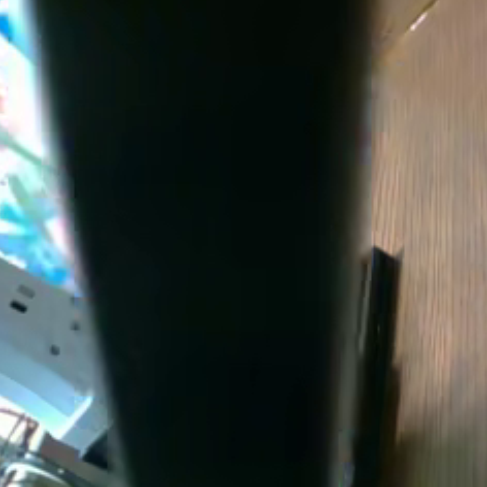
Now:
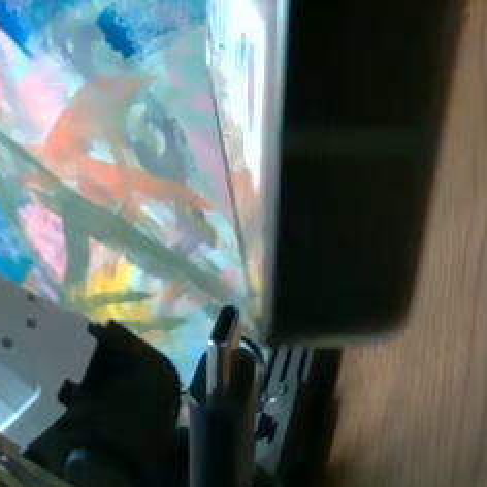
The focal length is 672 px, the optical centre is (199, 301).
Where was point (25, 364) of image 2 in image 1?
[74, 369]
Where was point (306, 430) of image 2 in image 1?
[368, 404]
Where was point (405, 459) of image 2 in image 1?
[479, 421]
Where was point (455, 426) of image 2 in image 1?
out of view
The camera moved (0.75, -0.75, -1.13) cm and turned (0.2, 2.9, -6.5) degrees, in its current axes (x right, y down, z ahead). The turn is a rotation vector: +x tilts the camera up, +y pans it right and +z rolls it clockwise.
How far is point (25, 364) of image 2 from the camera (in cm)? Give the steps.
In image 1: (74, 369)
Lens distortion: small
Corrected for the turn = (74, 369) rotated by (-0.2, -2.9, 6.5) degrees = (31, 355)
Shift in y = 355 - 364 = -9 px, too small to triangulate
Estimated depth ~ 33.6 cm
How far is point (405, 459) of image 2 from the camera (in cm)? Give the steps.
In image 1: (479, 421)
Lens distortion: small
Corrected for the turn = (479, 421) rotated by (-0.2, -2.9, 6.5) degrees = (425, 450)
Shift in x = 425 - 405 = 20 px
Pixels from centre = 425 - 199 = 226 px
Depth = (focal length * move right - pixels from centre * move ahead) / shift = (672 * 0.75 - 226 * (-1.13)) / 20 = (504 - (-255.38)) / 20 = 759.38 / 20 = 38.0 cm
